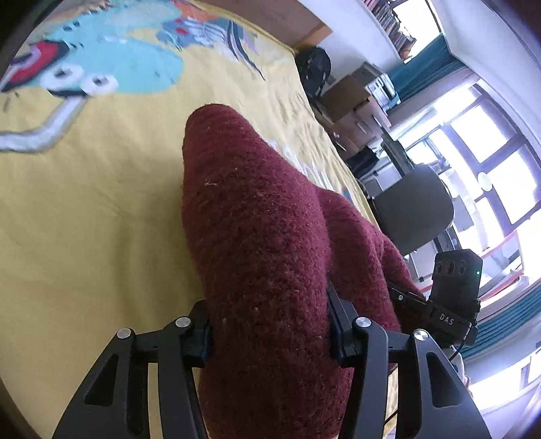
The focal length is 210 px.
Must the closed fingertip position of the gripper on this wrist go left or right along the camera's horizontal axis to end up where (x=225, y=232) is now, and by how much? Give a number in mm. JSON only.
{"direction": "left", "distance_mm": 20}

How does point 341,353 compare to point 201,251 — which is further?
point 201,251

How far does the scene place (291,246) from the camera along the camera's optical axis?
8.6 centimetres

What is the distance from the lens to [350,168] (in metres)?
1.642

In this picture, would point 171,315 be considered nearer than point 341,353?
No

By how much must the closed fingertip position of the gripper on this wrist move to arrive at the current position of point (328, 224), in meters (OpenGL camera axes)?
(0.039, 0.036, -0.007)

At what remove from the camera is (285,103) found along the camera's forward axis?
2.158ft

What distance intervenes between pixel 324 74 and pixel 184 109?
1444mm

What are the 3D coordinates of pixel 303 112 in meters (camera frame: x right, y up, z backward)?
(0.135, 0.478, -0.773)

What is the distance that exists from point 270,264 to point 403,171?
1.554 metres

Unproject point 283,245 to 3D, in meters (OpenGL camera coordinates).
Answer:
(0.005, -0.008, -0.085)

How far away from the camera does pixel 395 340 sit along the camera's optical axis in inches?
2.56

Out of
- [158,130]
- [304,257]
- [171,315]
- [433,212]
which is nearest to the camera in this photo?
[304,257]

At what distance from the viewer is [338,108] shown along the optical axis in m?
1.487

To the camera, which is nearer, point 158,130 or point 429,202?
point 158,130

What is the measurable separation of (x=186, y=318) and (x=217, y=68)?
62.5 centimetres

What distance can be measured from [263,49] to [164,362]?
124.5 centimetres

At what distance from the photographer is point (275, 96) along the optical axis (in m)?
0.623

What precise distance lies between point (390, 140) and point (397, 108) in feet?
2.072

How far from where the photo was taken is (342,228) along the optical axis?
0.139 m

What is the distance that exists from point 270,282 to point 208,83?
1.546 ft

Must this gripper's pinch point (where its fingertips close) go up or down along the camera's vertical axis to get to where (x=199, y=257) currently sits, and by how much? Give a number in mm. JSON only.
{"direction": "up", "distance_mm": 20}

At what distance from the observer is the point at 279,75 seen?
827 millimetres

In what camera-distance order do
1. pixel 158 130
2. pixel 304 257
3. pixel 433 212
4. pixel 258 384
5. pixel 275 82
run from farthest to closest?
1. pixel 433 212
2. pixel 275 82
3. pixel 158 130
4. pixel 304 257
5. pixel 258 384

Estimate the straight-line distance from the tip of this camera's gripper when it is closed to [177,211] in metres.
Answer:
0.131

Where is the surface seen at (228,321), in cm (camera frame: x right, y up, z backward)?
(-1.7, -3.7, -7.3)

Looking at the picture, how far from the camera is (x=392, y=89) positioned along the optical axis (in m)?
1.280
